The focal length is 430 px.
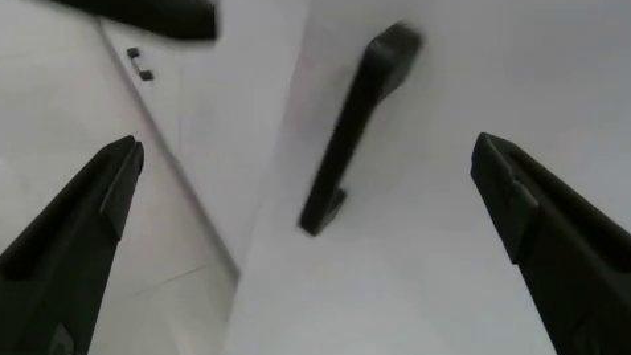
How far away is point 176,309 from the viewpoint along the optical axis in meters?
0.745

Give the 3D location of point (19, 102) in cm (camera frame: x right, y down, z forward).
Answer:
(-71.9, -18.0, 96.0)

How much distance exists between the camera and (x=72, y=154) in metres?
0.904

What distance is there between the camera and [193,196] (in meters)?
0.894

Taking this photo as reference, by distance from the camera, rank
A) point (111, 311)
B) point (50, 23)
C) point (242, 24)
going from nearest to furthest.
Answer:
point (242, 24), point (111, 311), point (50, 23)

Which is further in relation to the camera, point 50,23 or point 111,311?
point 50,23

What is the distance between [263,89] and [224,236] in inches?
15.92

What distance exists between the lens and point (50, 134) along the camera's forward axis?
3.031 ft

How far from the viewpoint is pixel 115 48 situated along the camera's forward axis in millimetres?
1110

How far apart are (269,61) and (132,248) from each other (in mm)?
503

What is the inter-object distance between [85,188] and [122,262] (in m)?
0.774

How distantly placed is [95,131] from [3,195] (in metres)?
0.233

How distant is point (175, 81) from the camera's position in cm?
85.4

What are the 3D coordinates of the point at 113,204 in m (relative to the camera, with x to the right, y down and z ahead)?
(-0.049, 0.007, 0.099)

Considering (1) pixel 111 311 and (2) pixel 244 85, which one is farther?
(1) pixel 111 311

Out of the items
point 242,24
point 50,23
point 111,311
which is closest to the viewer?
point 242,24

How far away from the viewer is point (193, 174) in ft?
3.016

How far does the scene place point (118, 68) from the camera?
3.579ft

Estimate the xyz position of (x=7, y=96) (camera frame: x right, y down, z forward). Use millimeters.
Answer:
(-757, -198, 968)

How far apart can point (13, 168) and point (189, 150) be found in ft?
1.225

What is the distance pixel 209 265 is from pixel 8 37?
90.1 cm

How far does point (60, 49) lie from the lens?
1.093m

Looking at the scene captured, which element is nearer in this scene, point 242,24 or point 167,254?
point 242,24
